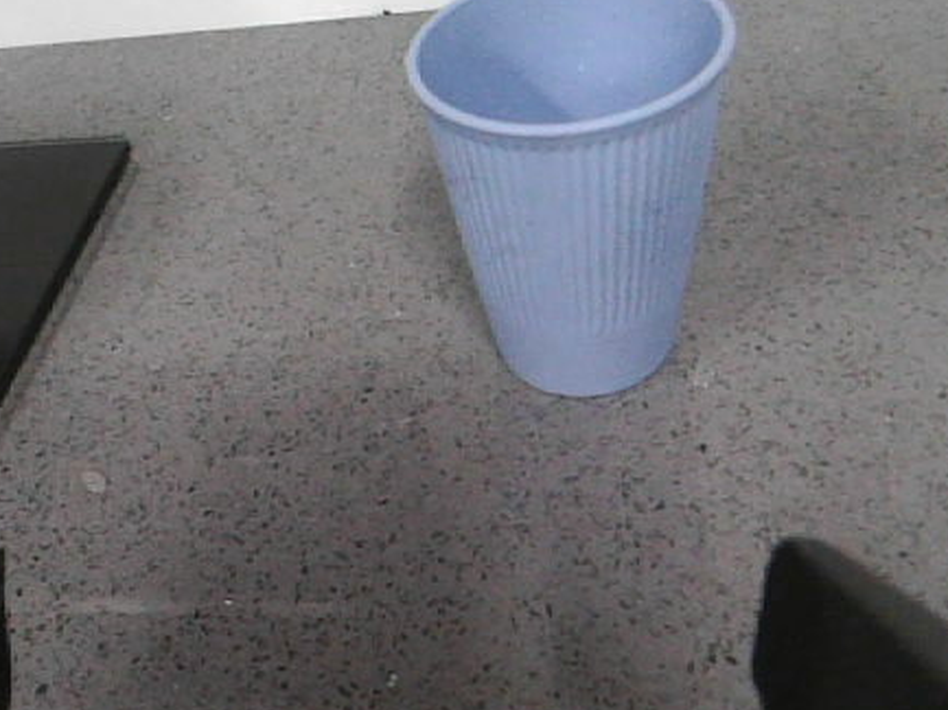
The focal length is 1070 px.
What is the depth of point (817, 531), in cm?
28.1
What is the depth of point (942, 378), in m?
0.309
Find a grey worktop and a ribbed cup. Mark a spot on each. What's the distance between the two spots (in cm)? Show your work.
Grey worktop: at (342, 555), depth ≈ 30.1 cm
Ribbed cup: at (572, 182), depth ≈ 25.3 cm
Gap in the image plane ≈ 11.3 cm
Depth gap = 30.1 - 25.3 = 4.8 cm
Total distance = √(gap in the image plane² + depth gap²) = √(11.3² + 4.8²) = 12.3 cm
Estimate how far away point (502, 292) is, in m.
0.296
